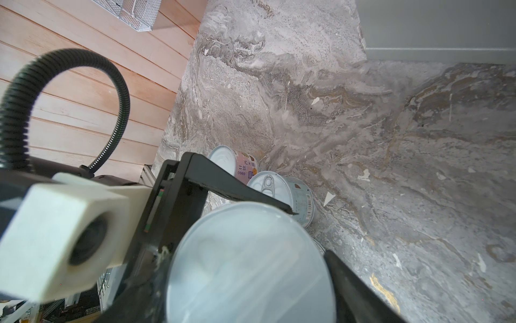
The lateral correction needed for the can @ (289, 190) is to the right.
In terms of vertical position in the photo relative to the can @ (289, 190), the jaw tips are further down.
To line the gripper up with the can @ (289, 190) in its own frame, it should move 0.052 m to the right and 0.035 m down.
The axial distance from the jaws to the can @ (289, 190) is 0.105 m.
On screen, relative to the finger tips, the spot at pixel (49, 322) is lower.
